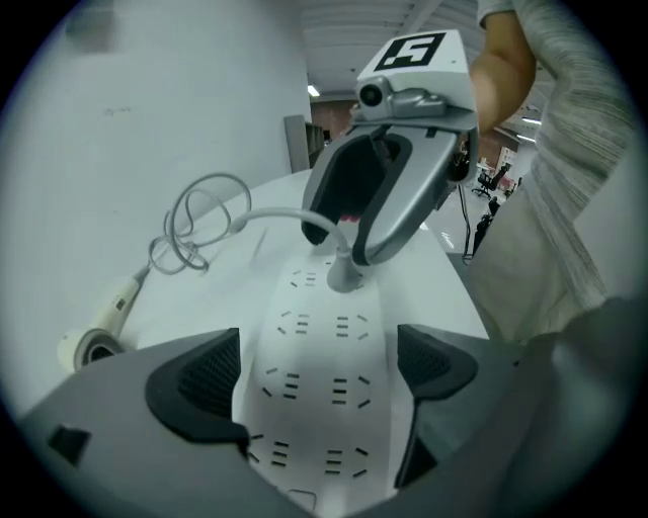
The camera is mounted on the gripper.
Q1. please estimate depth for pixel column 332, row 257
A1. About 6.0 inches

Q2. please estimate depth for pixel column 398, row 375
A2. About 3.6 inches

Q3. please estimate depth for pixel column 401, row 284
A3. About 6.0 inches

